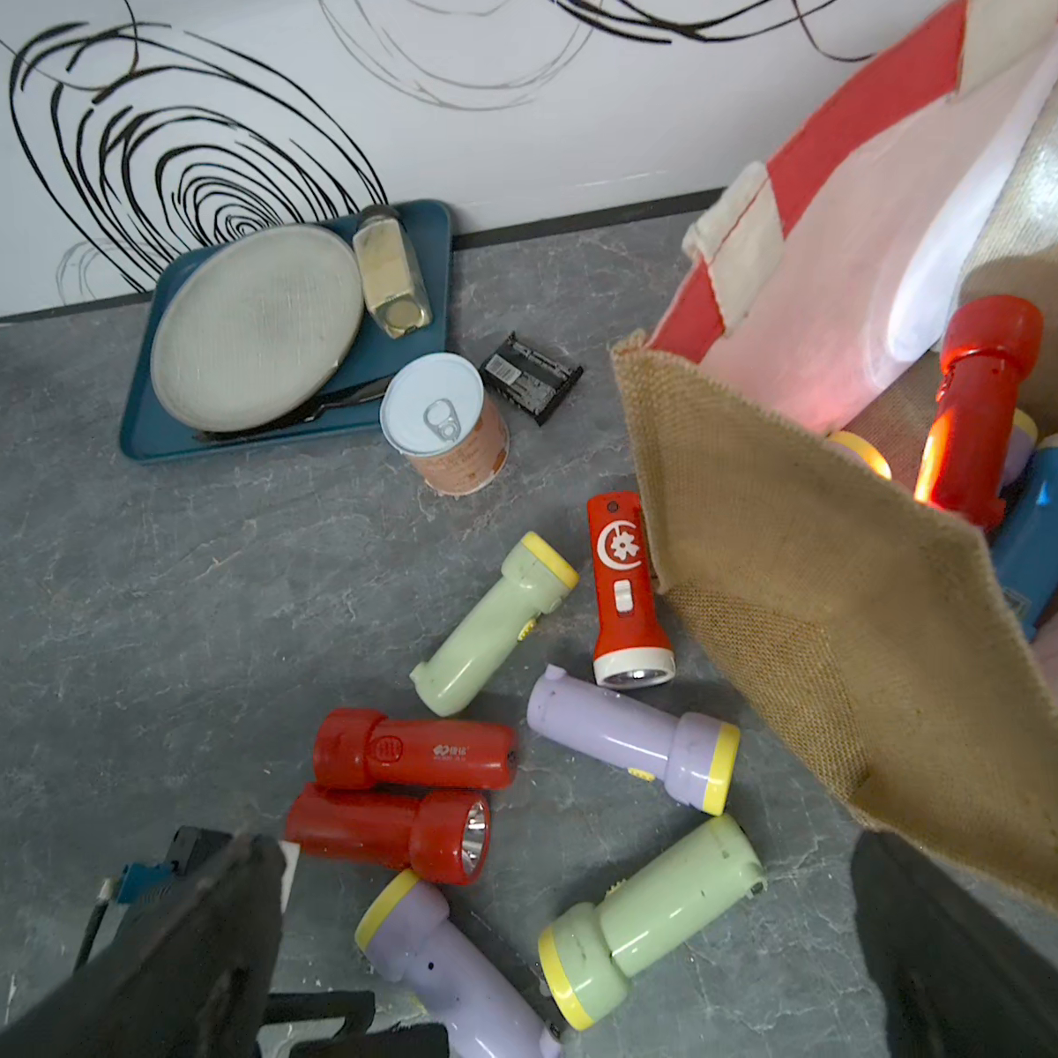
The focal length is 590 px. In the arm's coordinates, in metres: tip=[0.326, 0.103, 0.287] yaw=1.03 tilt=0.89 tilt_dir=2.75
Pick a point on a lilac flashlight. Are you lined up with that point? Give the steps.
Lilac flashlight: at (597, 721)
Spot straight below the gripper: (661, 821)
Error right in the image: about -0.032 m
Error up in the image: about 0.049 m
Image right, in the arm's axes = (cos(yaw), sin(yaw)) = (cos(1.03), sin(1.03)) = (0.515, 0.857)
Image up, in the arm's axes = (-sin(yaw), cos(yaw)) = (-0.857, 0.515)
Move = error right * image right + error up * image up = -0.032 * (0.515, 0.857) + 0.049 * (-0.857, 0.515) = (-0.058, -0.002) m
Target = tip + move = (0.326, 0.103) + (-0.058, -0.002) = (0.268, 0.101) m
Length of the move = sqrt((-0.058)^2 + (-0.002)^2) = 0.058 m
Lined up (within 0.02 m)? 0.058 >= 0.02, so no
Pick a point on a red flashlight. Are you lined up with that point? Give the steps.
Red flashlight: at (990, 346)
Spot straight below the gripper: (661, 821)
Error right in the image: about 0.194 m
Error up in the image: about 0.221 m
Image right, in the arm's axes = (cos(yaw), sin(yaw)) = (cos(1.03), sin(1.03)) = (0.515, 0.857)
Image up, in the arm's axes = (-sin(yaw), cos(yaw)) = (-0.857, 0.515)
Move = error right * image right + error up * image up = 0.194 * (0.515, 0.857) + 0.221 * (-0.857, 0.515) = (-0.089, 0.280) m
Target = tip + move = (0.326, 0.103) + (-0.089, 0.280) = (0.237, 0.383) m
Length of the move = sqrt((-0.089)^2 + 0.280^2) = 0.294 m
Lined up (within 0.02 m)? 0.294 >= 0.02, so no
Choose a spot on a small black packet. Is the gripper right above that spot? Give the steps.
Small black packet: at (526, 376)
Spot straight below the gripper: (661, 821)
Error right in the image: about -0.085 m
Error up in the image: about 0.289 m
Image right, in the arm's axes = (cos(yaw), sin(yaw)) = (cos(1.03), sin(1.03)) = (0.515, 0.857)
Image up, in the arm's axes = (-sin(yaw), cos(yaw)) = (-0.857, 0.515)
Move = error right * image right + error up * image up = -0.085 * (0.515, 0.857) + 0.289 * (-0.857, 0.515) = (-0.291, 0.076) m
Target = tip + move = (0.326, 0.103) + (-0.291, 0.076) = (0.035, 0.179) m
Length of the move = sqrt((-0.291)^2 + 0.076^2) = 0.301 m
Lined up (within 0.02 m)? 0.301 >= 0.02, so no
